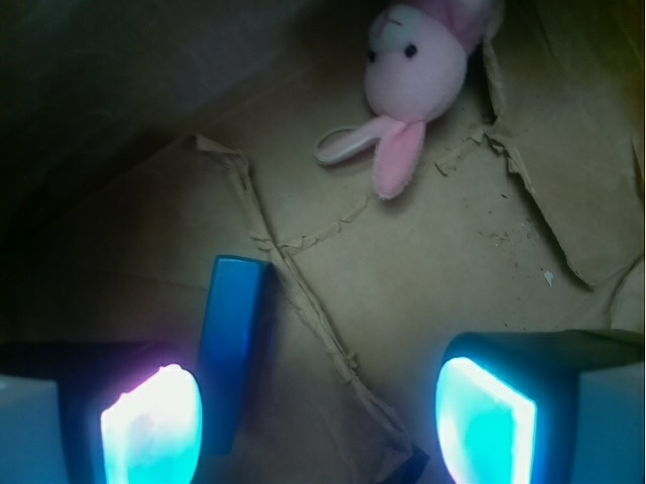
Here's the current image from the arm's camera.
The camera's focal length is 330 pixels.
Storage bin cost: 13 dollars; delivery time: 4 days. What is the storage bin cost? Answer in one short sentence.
The storage bin cost is 13 dollars.

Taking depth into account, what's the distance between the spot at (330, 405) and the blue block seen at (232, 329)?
2.3 inches

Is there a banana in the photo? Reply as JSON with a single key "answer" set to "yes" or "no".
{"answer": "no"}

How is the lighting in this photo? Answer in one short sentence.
The scene is dim, with bright glowing spots on the gripper's fingers.

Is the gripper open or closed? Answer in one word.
Open

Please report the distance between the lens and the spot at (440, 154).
6.0 inches

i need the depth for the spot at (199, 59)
5.0 inches

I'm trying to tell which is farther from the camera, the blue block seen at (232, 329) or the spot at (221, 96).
The spot at (221, 96)

